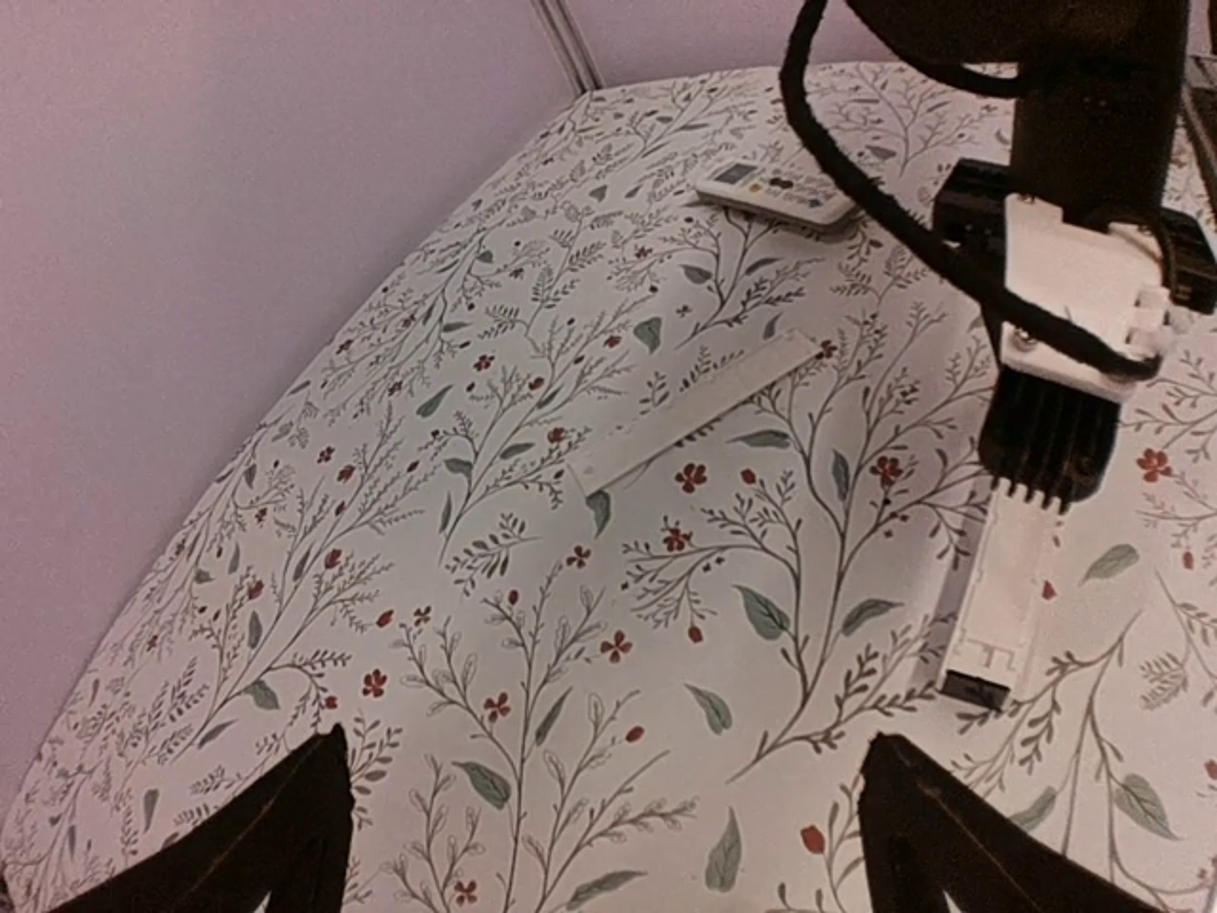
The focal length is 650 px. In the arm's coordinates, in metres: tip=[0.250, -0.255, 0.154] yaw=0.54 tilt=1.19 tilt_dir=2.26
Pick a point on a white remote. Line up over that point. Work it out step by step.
White remote: pixel (801, 198)
Where the gripper would land: (755, 850)
Error right in the image ~ 0.092 m
Error up in the image ~ 0.367 m
Image right, in the arm's axes = (cos(yaw), sin(yaw)) = (cos(0.54), sin(0.54)) = (0.858, 0.514)
Image up, in the arm's axes = (-sin(yaw), cos(yaw)) = (-0.514, 0.858)
Move = error right * image right + error up * image up = 0.092 * (0.858, 0.514) + 0.367 * (-0.514, 0.858) = (-0.110, 0.362) m
New position = tip + move = (0.250, -0.255) + (-0.110, 0.362) = (0.140, 0.107) m
Distance to move = sqrt((-0.110)**2 + 0.362**2) = 0.378 m
Lined up to begin with (within 0.02 m)? 0.378 >= 0.02, so no
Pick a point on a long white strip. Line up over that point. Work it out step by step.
Long white strip: pixel (639, 442)
Where the gripper would land: (755, 850)
Error right in the image ~ -0.038 m
Error up in the image ~ 0.208 m
Image right, in the arm's axes = (cos(yaw), sin(yaw)) = (cos(0.54), sin(0.54)) = (0.858, 0.514)
Image up, in the arm's axes = (-sin(yaw), cos(yaw)) = (-0.514, 0.858)
Move = error right * image right + error up * image up = -0.038 * (0.858, 0.514) + 0.208 * (-0.514, 0.858) = (-0.140, 0.159) m
New position = tip + move = (0.250, -0.255) + (-0.140, 0.159) = (0.110, -0.096) m
Distance to move = sqrt((-0.140)**2 + 0.159**2) = 0.212 m
Lined up to begin with (within 0.02 m)? 0.212 >= 0.02, so no
